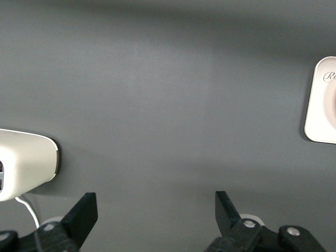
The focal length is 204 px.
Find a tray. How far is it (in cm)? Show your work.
Position in the image: (317, 104)
Endpoints: (319, 61), (319, 141)
Span in pixels = 141 - 61 = 80 px
Real span ≈ 21.3 cm
Distance from the camera = focal length · real span / span in pixels = 204 · 21.3 / 80 = 54.3 cm
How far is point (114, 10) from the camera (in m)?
0.548
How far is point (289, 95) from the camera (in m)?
0.541
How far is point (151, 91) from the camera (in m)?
0.563
